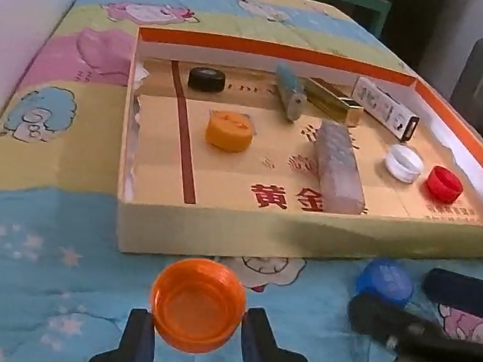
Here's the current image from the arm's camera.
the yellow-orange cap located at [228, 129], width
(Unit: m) 0.030
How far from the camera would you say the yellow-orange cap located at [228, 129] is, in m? 0.242
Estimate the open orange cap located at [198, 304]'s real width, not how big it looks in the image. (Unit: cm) 3.0
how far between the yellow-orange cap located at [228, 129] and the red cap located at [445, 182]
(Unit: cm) 17.7
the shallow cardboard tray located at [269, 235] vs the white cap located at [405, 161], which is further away white cap
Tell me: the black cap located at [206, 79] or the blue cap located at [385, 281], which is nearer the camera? blue cap
